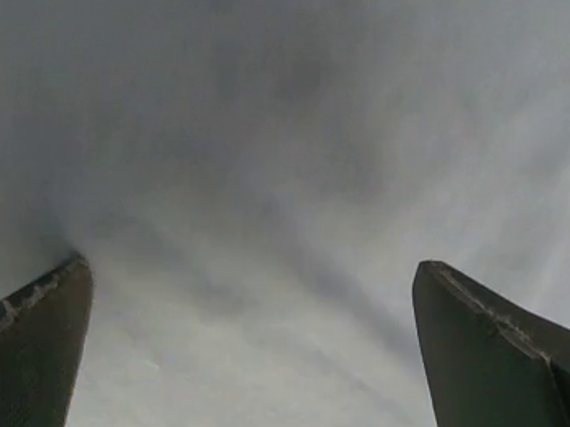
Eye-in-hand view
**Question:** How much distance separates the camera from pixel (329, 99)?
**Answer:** Approx. 15.0 cm.

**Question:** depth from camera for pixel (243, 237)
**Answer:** Approx. 16.1 cm.

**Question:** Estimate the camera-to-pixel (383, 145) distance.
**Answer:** Approx. 16.1 cm.

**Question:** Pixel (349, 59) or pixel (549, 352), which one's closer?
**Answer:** Pixel (549, 352).

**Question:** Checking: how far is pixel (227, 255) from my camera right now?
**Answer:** Approx. 16.2 cm.

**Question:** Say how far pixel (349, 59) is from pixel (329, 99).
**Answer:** Approx. 1.0 cm.

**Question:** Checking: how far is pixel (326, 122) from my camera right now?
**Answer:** Approx. 15.3 cm.

